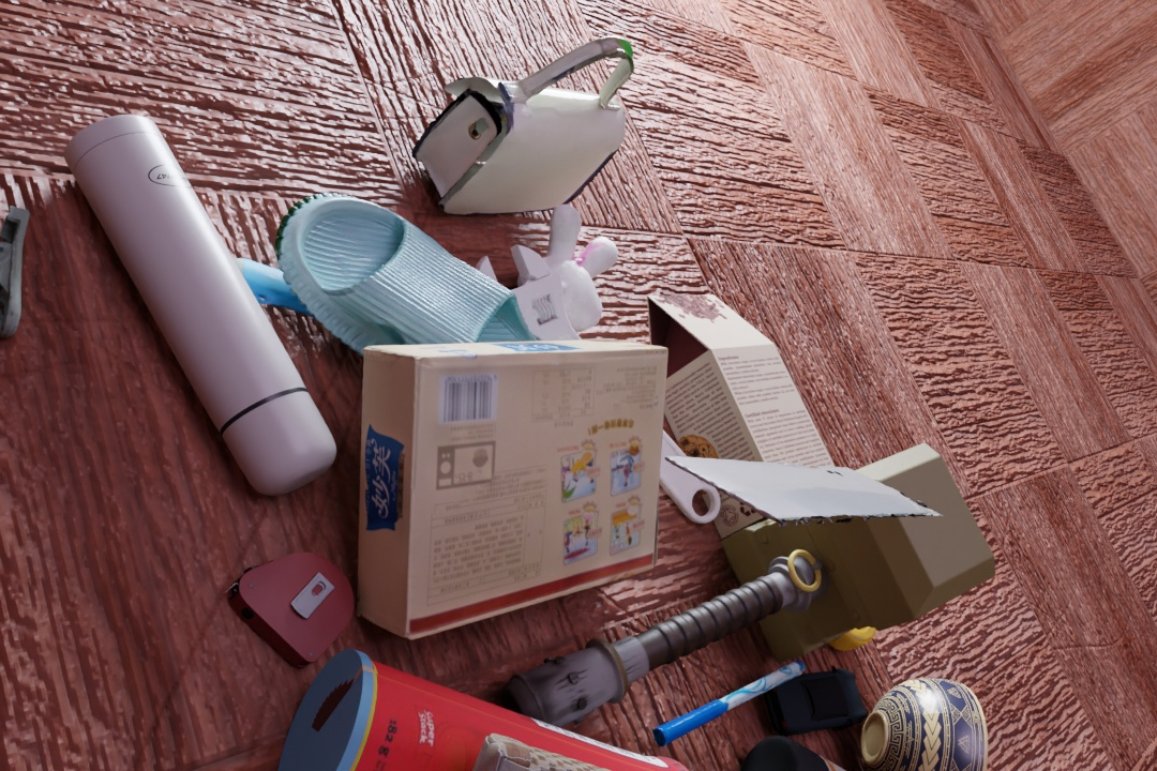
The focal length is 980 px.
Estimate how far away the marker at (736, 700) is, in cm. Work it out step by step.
Edge pixels: (655, 740), (802, 662)
Physical size across the view ≈ 11.6 cm
Size in pixels = √((802 - 655)² + (740 - 662)²) = 166 px
Depth = focal length × physical size / size in pixels = 980 × 11.6 / 166 = 68.5 cm
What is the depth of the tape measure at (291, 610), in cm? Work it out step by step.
Edge pixels: (245, 570), (329, 647)
Physical size across the view ≈ 6.0 cm
Size in pixels = √((329 - 245)² + (647 - 570)²) = 114 px
Depth = focal length × physical size / size in pixels = 980 × 6.0 / 114 = 51.6 cm
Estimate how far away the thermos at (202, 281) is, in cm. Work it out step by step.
Edge pixels: (99, 120), (305, 485)
Physical size across the view ≈ 23.3 cm
Size in pixels = √((305 - 99)² + (485 - 120)²) = 419 px
Depth = focal length × physical size / size in pixels = 980 × 23.3 / 419 = 54.5 cm
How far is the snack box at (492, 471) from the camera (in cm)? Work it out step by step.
Edge pixels: (361, 488), (659, 488)
Physical size across the view ≈ 18.1 cm
Size in pixels = 659 - 361 = 298 px
Depth = focal length × physical size / size in pixels = 980 × 18.1 / 298 = 59.5 cm
